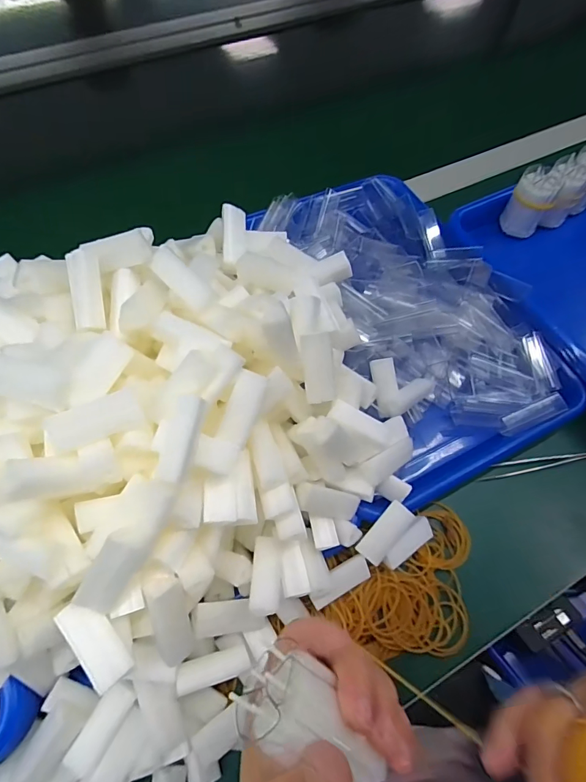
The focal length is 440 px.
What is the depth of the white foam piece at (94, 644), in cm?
21.9
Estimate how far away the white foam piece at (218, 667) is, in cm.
27.8
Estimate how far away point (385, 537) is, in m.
0.309
